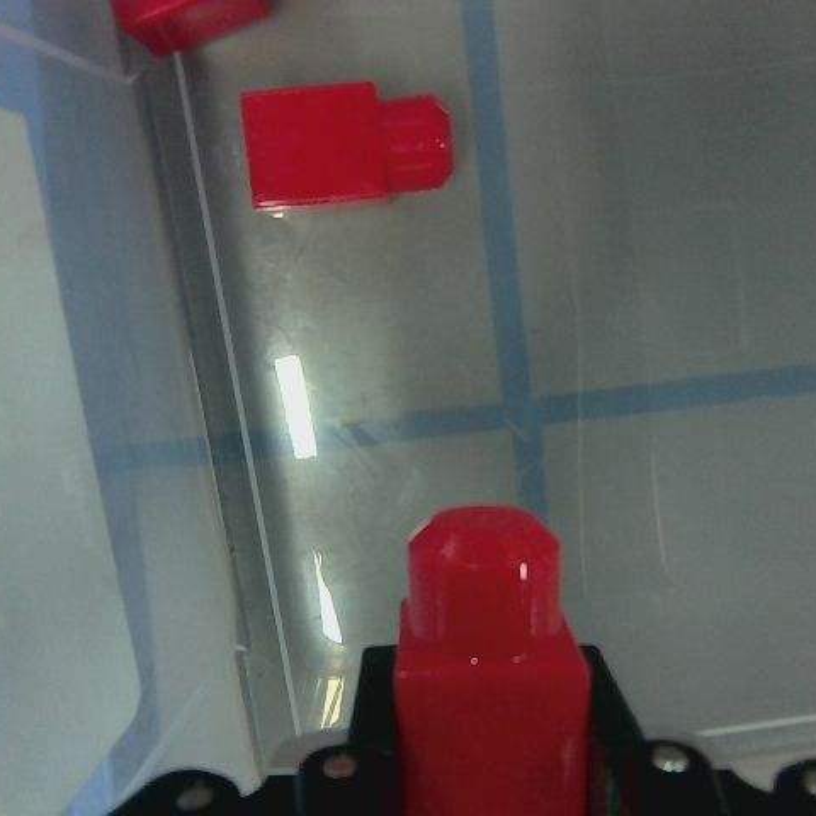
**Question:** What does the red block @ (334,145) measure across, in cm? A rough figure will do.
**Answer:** Approx. 3 centimetres.

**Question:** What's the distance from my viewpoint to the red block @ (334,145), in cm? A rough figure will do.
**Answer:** Approx. 22 centimetres.

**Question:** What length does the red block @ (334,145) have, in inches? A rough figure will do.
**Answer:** Approx. 2 inches.

